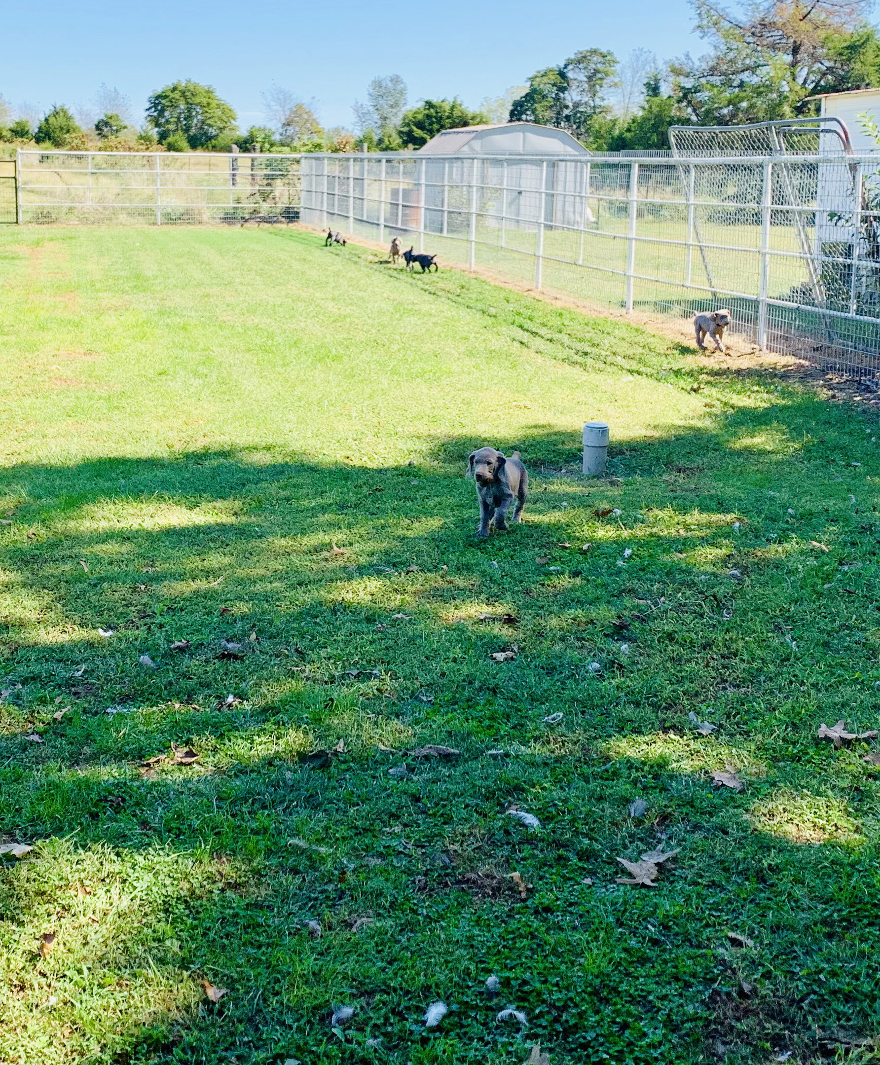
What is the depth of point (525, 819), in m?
3.592
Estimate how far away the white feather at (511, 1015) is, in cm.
276.6
